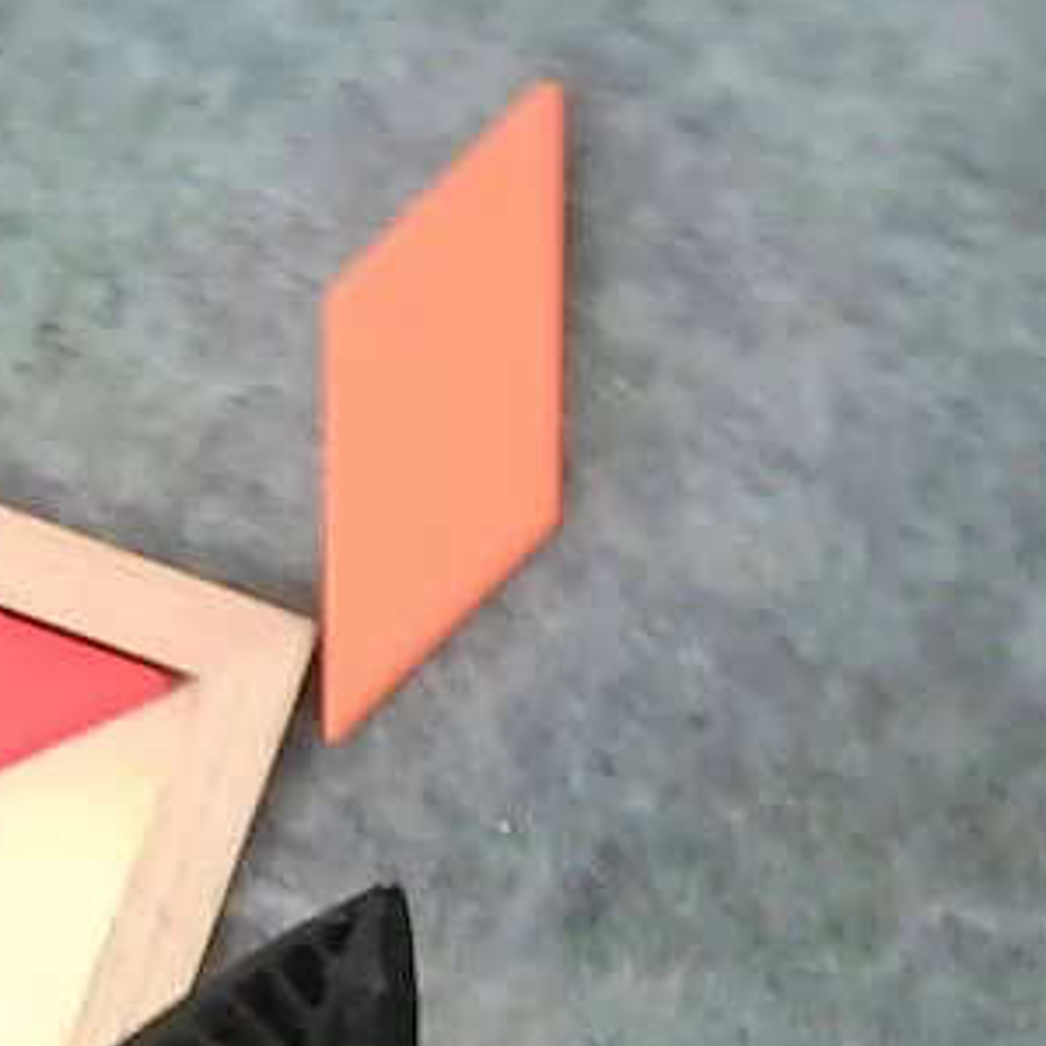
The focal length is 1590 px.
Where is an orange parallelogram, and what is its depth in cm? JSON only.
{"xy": [442, 418], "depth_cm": 17.6}
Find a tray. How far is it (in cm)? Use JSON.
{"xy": [201, 792], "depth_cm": 17.5}
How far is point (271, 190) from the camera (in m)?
0.18
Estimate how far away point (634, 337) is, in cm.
18.4
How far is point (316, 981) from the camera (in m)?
0.12
